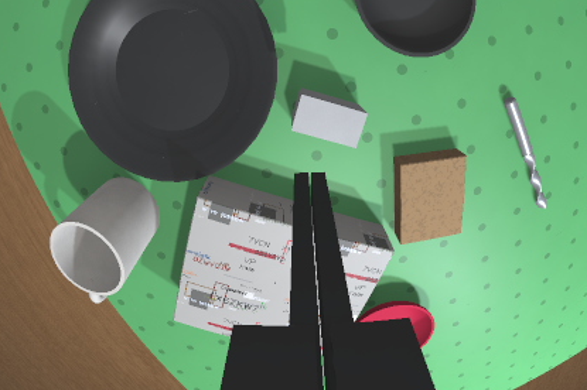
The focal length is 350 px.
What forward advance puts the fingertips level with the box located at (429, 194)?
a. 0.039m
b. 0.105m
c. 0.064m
b
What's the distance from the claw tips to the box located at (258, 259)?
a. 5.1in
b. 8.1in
a
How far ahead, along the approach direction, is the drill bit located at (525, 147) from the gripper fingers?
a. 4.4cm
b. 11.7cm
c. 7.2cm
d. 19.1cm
b
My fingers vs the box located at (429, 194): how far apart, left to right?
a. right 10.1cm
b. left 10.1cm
a
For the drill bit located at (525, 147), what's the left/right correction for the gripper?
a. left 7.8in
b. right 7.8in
b
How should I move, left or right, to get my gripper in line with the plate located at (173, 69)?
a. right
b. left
b
